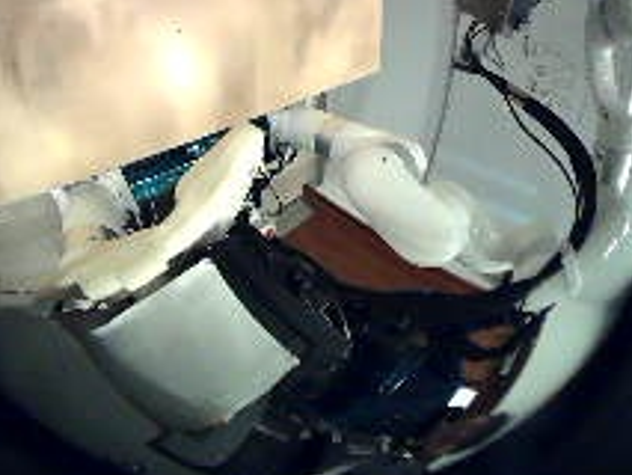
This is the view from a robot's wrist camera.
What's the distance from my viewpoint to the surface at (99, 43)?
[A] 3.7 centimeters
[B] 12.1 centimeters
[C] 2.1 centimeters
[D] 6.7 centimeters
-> B
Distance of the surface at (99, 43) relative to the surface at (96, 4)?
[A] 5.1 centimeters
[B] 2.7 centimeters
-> A
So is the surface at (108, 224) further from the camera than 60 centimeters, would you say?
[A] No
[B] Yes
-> A
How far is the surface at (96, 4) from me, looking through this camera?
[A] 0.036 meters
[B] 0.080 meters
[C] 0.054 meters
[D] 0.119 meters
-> B
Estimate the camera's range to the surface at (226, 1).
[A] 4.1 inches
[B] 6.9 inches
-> B
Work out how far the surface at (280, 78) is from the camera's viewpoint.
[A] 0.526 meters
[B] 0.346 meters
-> B
